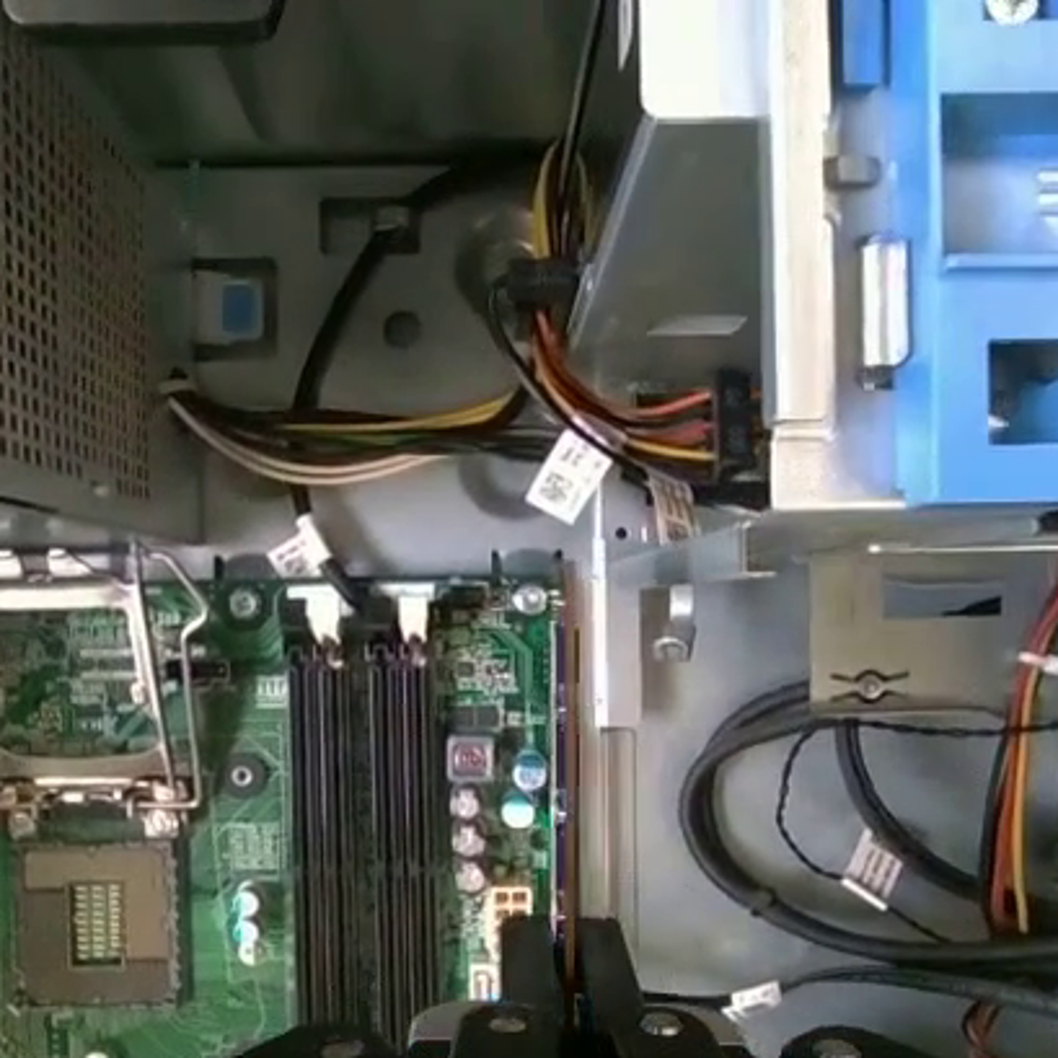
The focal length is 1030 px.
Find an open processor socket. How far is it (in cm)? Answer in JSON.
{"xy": [78, 909], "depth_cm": 25.7}
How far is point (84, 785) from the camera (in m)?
0.25
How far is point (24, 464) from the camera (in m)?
0.16
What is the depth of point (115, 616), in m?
0.26
